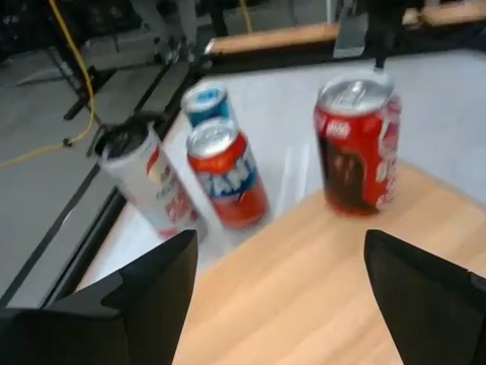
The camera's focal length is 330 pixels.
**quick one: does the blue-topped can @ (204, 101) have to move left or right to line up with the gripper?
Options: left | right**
right

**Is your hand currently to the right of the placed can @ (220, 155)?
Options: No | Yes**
Yes

